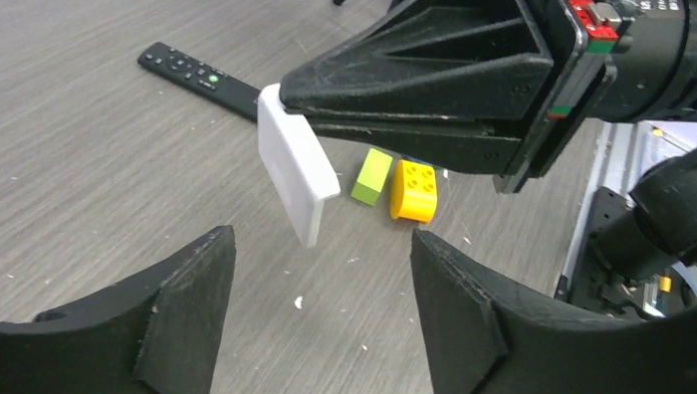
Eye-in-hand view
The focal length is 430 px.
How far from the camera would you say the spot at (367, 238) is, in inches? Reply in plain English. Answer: In this image, the depth of the spot at (367, 238) is roughly 15.9 inches.
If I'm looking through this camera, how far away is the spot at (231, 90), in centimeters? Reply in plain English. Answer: Measured from the camera, the spot at (231, 90) is 44.7 centimeters away.
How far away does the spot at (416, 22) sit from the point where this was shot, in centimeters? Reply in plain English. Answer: The spot at (416, 22) sits 15.5 centimeters from the camera.
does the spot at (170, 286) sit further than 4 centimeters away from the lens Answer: yes
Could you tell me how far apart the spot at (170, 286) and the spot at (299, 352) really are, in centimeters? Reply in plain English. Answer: The distance separating the spot at (170, 286) and the spot at (299, 352) is roughly 25.5 centimeters.
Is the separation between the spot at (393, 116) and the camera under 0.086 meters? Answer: no
